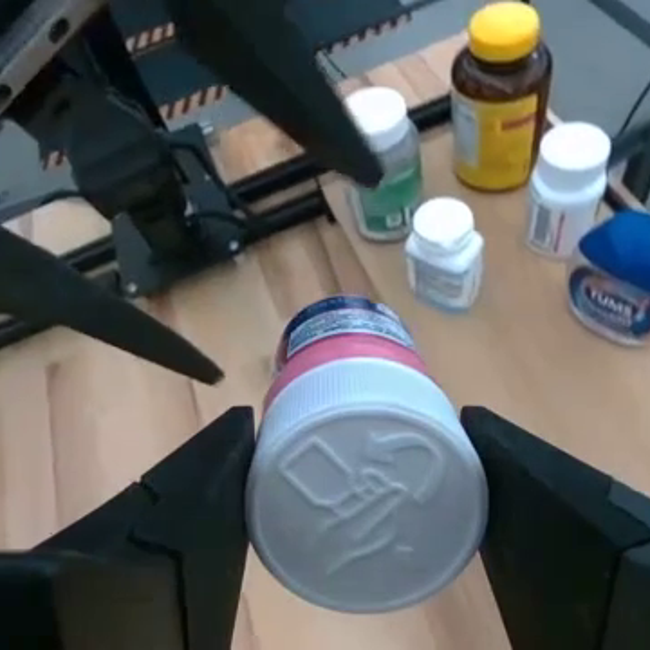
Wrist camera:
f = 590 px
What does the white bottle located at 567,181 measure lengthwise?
I make the white bottle located at 567,181 about 99 millimetres.
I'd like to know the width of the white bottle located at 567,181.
I'd estimate 47 millimetres.
